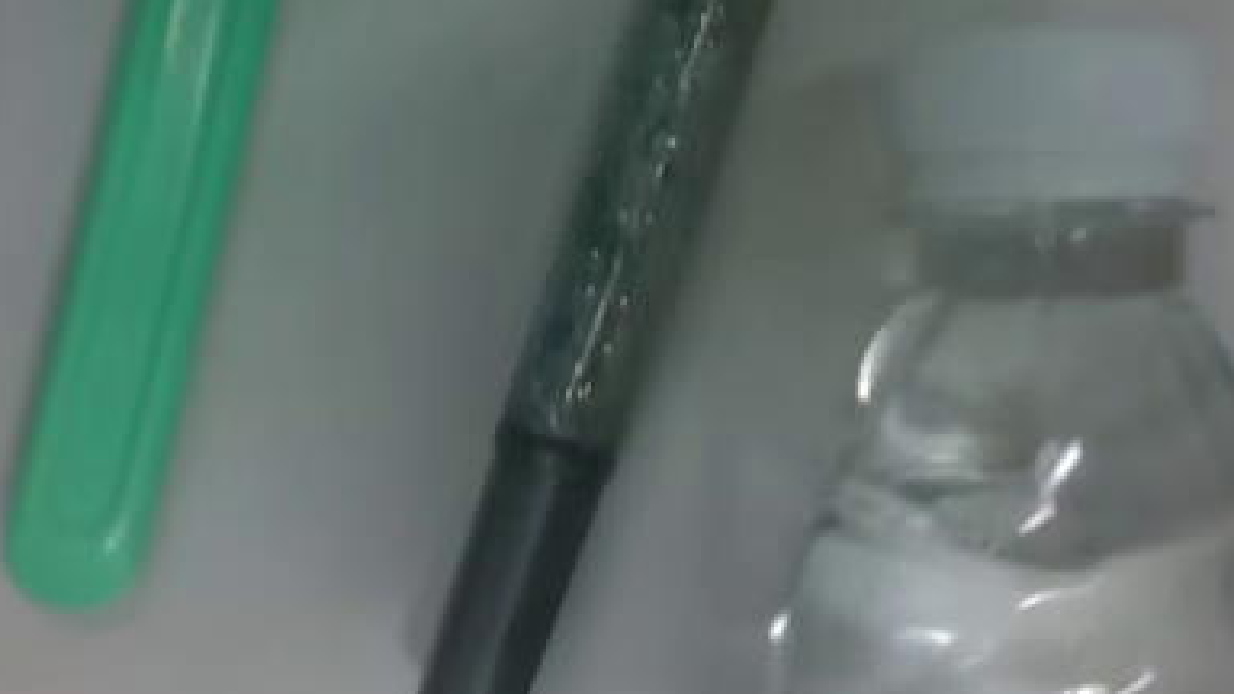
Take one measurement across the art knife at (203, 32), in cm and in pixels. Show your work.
Physical size ≈ 1.6 cm
Edges: (126, 14), (267, 48)
Size in pixels = √((267 - 126)² + (48 - 14)²) = 145 px
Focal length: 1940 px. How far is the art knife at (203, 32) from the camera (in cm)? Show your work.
Distance = focal length · physical size / size in pixels = 1940 · 1.6 / 145 = 21.4 cm
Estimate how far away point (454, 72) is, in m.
0.224
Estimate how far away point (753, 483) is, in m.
0.225
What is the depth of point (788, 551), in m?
0.224
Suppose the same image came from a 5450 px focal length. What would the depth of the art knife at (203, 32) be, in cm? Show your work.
Distance = focal length · physical size / size in pixels = 5450 · 1.6 / 145 = 60.1 cm
